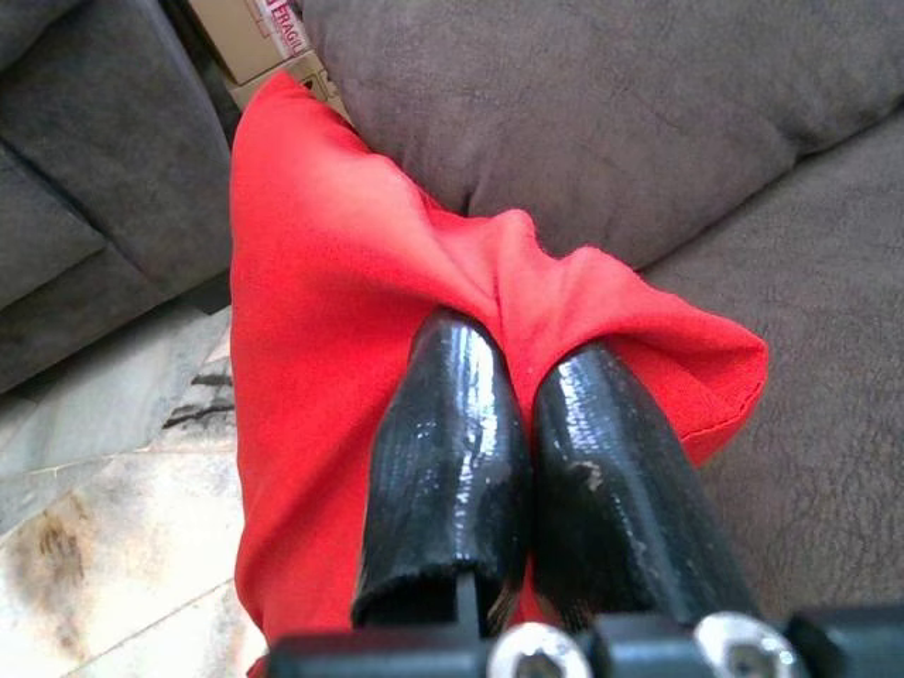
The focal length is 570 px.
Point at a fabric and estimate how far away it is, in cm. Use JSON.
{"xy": [626, 120], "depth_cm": 22.2}
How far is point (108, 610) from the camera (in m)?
0.69
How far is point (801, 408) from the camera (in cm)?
19.6
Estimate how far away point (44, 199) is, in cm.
67.8
